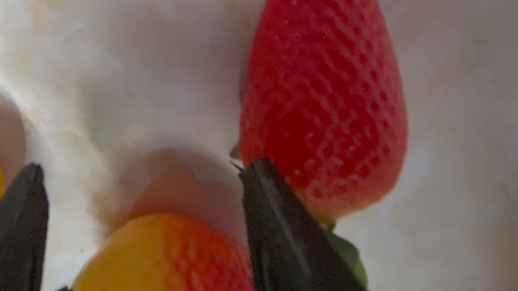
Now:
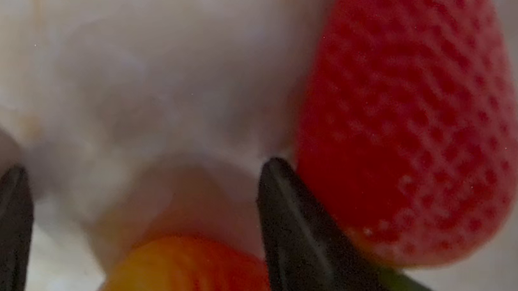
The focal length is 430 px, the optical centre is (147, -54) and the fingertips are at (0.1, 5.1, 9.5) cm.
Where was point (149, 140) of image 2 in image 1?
[130, 126]
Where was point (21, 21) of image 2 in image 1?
[25, 30]
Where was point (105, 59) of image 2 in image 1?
[91, 60]
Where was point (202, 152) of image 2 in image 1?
[173, 136]
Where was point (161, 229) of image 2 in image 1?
[147, 203]
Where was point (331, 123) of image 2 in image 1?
[260, 96]
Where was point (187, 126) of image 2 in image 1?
[160, 114]
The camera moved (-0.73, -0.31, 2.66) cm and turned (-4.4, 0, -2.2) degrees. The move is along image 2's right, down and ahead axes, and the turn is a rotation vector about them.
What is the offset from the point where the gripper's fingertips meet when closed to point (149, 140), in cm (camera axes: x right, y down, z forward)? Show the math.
Same point in image 1: (130, 126)
Lens distortion: small
Without the rotation = (130, 126) rotated by (4.4, 0, 2.2) degrees = (124, 88)
Disparity in y = 88 - 140 = -52 px
Pixels from centre = 88 - (-54) = 142 px
Depth = (focal length * move down - pixels from centre * move ahead) / disparity = (430 * (-0.31) - 142 * 2.66) / (-52) = (-133.3 - 377.72) / (-52) = -511.02 / (-52) = 9.8 cm
Right of the camera ≈ 0.0 cm
Down from the camera ≈ 4.1 cm
From the fingertips = (right, down, depth) - fingertips = (0.0, 4.1, 9.8) - (0.1, 5.1, 9.5) = (-0.1, -1.0, 0.3) cm
Between the fingers? maybe
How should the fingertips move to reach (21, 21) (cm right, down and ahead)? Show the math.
Same point in image 1: (25, 30)
Lens distortion: small
Without the rotation = (25, 30) rotated by (4.4, 0, 2.2) degrees = (24, -8)
Disparity in y = -8 - 21 = -29 px
Pixels from centre = -8 - (-54) = 46 px
Depth = (focal length * move down - pixels from centre * move ahead) / disparity = (430 * (-0.31) - 46 * 2.66) / (-29) = (-133.3 - 122.36) / (-29) = -255.66 / (-29) = 8.8 cm
Right of the camera = (x - centre x) * depth / focal length = (21 - 147) * 8.8 / 430 = -2.6 cm
Down from the camera = (y - centre y) * depth / focal length = (21 - (-54)) * 8.8 / 430 = 1.5 cm
From the fingertips = (right, down, depth) - fingertips = (-2.6, 1.5, 8.8) - (0.1, 5.1, 9.5) = (-2.7, -3.6, -0.7) cm
Between the fingers? no
